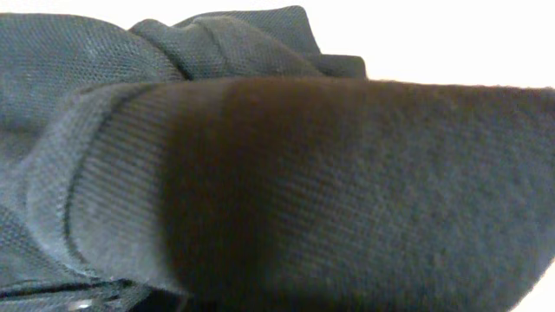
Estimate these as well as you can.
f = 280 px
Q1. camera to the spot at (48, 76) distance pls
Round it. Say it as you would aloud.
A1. Seven centimetres.

